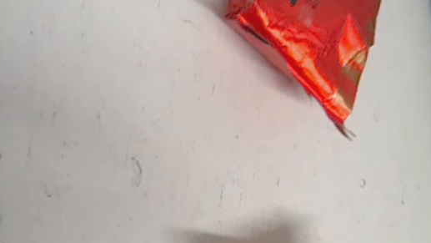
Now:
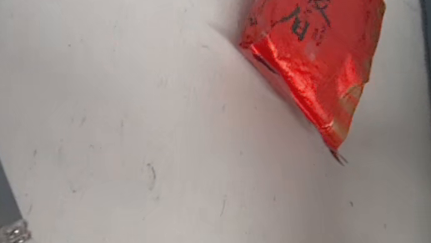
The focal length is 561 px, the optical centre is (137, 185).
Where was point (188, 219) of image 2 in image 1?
[183, 213]
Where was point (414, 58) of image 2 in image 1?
[423, 15]
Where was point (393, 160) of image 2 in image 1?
[408, 128]
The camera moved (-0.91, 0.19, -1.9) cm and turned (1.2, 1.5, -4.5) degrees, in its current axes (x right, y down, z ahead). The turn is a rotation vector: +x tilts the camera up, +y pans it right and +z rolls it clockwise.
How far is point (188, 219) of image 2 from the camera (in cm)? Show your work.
In image 1: (183, 213)
Lens distortion: small
Without the rotation = (183, 213) rotated by (-1.2, -1.5, 4.5) degrees = (166, 228)
Shift in x = 166 − 188 = -22 px
Pixels from centre = 166 − 137 = 29 px
Depth = (focal length × move right − pixels from centre × move ahead) / shift = (561 × (-0.91) − 29 × (-1.9)) / (-22) = (-510.51 − (-55.1)) / (-22) = -455.41 / (-22) = 20.7 cm
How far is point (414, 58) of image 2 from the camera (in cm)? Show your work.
In image 1: (423, 15)
Lens distortion: small, but non-square pixels can throw off triangulation
Depth by eye ≈ 29.8 cm
